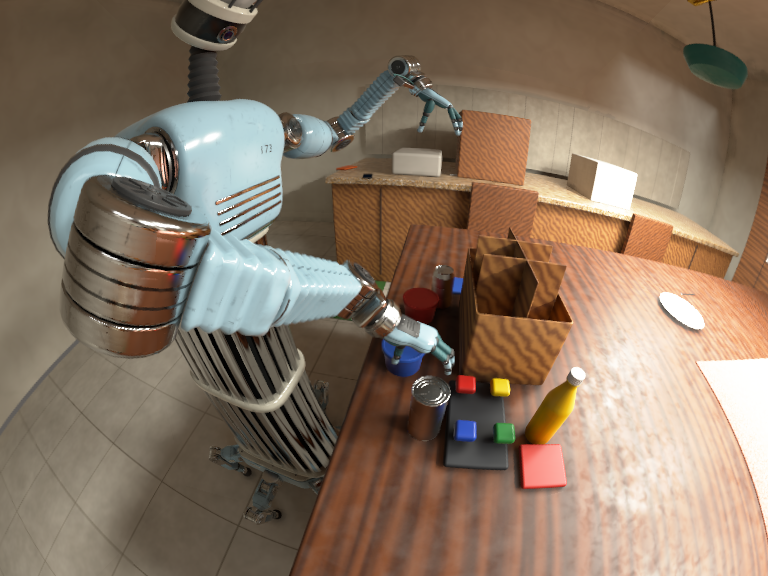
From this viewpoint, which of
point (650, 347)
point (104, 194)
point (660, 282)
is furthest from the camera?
point (660, 282)

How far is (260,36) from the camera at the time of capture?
101.04 inches

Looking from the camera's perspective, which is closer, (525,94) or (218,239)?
(218,239)

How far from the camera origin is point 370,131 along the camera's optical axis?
3.031 meters

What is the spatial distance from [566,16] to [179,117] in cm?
402.0

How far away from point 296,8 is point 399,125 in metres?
2.163

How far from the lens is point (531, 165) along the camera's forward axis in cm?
285.1

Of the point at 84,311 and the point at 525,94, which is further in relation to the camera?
the point at 525,94

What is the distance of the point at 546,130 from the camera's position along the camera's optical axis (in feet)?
8.496

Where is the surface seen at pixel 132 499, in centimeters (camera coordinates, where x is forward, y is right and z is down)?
(79.5, -127.4, 107.1)

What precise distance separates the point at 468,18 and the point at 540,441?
12.315 feet

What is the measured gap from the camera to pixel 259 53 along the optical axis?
8.883 ft

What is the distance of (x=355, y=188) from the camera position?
2152mm

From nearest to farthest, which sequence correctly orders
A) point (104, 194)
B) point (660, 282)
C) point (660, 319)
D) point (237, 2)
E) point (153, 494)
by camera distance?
point (104, 194), point (237, 2), point (660, 319), point (153, 494), point (660, 282)

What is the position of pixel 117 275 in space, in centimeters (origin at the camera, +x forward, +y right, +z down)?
(10.0, -13.0, -0.6)

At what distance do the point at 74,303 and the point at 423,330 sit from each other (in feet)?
1.458

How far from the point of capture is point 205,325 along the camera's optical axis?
173 millimetres

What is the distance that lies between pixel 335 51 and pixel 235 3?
10.977 feet

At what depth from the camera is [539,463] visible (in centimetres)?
44.1

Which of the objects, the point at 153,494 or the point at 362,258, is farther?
the point at 362,258

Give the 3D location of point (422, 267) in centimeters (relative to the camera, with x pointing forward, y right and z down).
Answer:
(112.4, 14.9, -7.9)

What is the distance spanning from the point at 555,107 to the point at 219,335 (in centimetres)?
360.7

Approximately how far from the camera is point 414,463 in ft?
1.576
